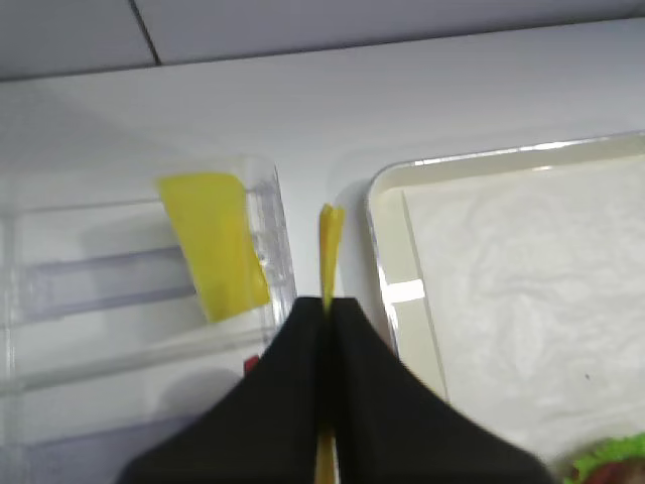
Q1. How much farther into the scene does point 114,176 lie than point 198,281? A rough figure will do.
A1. 9 cm

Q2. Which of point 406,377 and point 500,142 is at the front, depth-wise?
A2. point 406,377

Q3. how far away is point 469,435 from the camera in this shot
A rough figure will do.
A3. 6 cm

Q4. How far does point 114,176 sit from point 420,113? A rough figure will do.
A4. 22 cm

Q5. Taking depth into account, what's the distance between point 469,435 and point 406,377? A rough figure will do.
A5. 2 cm

